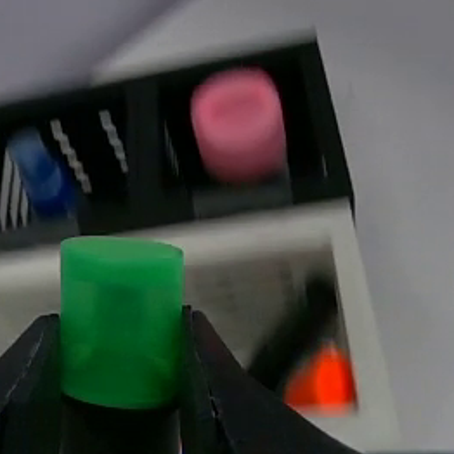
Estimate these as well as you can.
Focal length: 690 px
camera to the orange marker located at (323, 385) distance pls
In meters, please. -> around 0.255 meters
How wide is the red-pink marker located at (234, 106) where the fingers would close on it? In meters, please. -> around 0.040 meters
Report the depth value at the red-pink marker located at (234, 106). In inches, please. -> around 12.0 inches
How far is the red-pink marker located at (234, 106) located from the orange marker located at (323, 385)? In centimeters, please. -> around 12.7 centimeters
